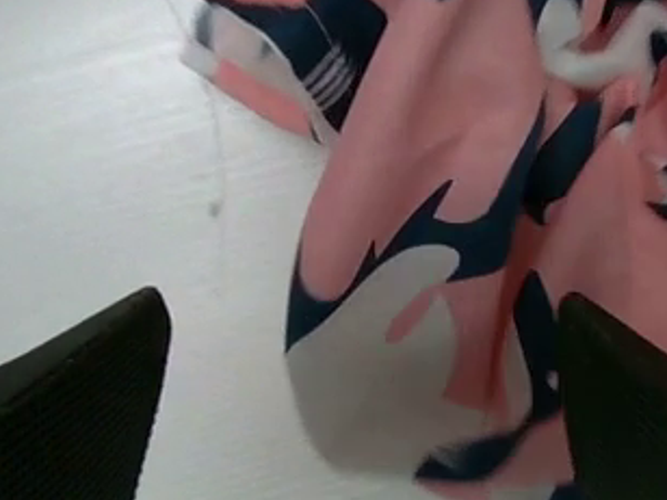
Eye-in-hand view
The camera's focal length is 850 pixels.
Of the surface at (414, 377) and the surface at (154, 462), nearest the camera position is the surface at (414, 377).
The distance from the surface at (299, 24) to the surface at (395, 169) is 1.3 inches.
The picture puts the surface at (395, 169) at a depth of 6.5 inches.
